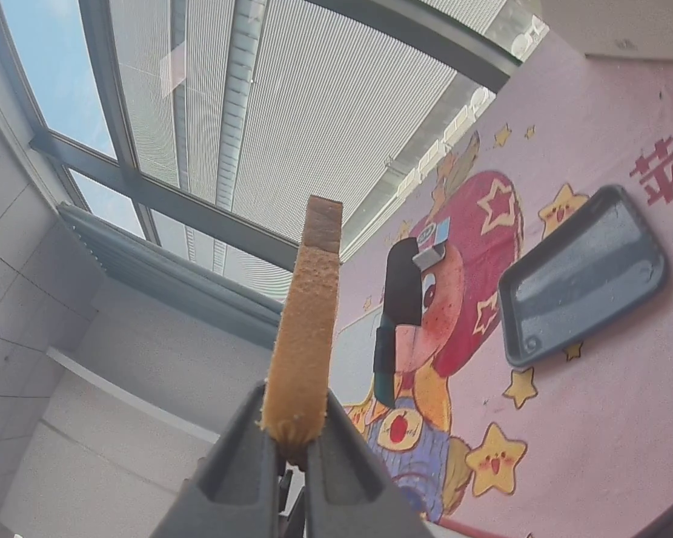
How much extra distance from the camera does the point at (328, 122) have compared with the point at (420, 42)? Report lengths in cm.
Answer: 40.0
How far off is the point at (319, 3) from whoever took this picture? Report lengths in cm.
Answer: 58.8
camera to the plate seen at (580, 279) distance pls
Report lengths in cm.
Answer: 23.8
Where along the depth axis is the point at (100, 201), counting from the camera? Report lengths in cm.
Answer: 209.5
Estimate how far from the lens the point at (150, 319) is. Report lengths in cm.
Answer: 334.4
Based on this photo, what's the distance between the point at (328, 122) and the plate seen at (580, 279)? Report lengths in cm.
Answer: 98.0
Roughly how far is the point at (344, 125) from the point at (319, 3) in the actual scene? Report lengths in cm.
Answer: 46.2
